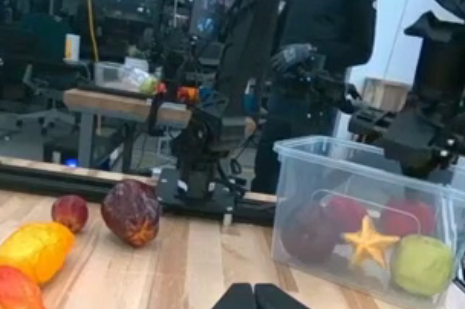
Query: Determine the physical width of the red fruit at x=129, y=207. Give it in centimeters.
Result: That'd be about 8.2 centimeters.
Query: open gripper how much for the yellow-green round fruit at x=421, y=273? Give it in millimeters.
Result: Close to 62 millimeters.
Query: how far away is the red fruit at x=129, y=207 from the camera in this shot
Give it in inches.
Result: I'd say 24.1 inches.
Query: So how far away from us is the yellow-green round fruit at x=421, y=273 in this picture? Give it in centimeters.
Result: Its depth is about 55.4 centimeters.
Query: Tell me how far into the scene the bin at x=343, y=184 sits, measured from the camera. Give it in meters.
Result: It's about 0.566 meters away.
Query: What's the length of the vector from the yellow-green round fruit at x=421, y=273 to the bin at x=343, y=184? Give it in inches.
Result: Just about 5.2 inches.
